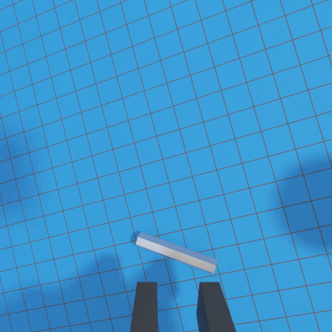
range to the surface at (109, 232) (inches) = 5.7
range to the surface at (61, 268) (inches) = 5.8
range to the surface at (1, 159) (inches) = 6.1
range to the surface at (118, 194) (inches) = 5.6
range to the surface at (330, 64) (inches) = 5.0
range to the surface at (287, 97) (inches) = 5.1
